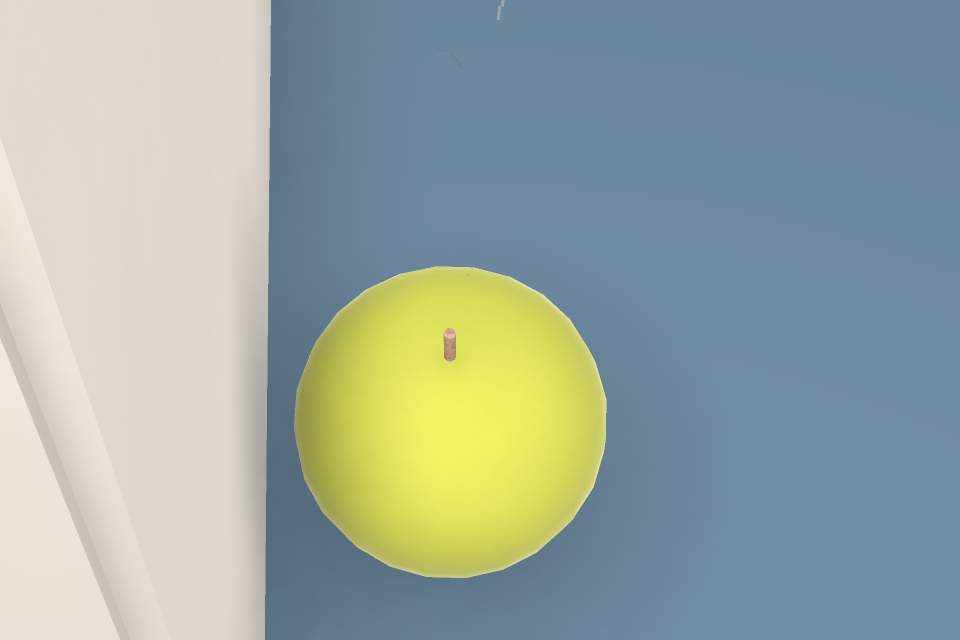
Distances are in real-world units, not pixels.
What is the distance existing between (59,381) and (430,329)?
220 mm

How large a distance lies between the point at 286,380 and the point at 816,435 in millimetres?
126

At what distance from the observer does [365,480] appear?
464 millimetres

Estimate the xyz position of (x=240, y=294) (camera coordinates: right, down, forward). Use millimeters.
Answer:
(-49, -5, 462)

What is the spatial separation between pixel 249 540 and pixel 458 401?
5.3cm

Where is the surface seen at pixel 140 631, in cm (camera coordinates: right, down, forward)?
(-4.9, 4.5, 32.1)

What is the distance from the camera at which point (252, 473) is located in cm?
47.9

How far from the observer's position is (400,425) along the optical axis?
1.508ft

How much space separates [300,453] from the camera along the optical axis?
482 millimetres

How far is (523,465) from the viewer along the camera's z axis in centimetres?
46.2

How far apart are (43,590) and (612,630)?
227mm

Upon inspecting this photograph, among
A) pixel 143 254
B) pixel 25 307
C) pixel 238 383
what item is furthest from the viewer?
pixel 238 383

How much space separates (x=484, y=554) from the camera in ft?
1.548

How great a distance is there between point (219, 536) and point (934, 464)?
194 millimetres

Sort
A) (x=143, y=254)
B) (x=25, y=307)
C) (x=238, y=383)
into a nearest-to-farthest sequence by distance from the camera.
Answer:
(x=25, y=307), (x=143, y=254), (x=238, y=383)

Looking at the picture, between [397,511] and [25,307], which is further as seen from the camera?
[397,511]

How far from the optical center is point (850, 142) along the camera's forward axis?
0.563 m

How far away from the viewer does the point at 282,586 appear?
506 millimetres

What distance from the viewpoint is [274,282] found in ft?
1.781

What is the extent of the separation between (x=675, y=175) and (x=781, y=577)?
0.357ft

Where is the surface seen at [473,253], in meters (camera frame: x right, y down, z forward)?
(-0.002, -0.016, 0.547)
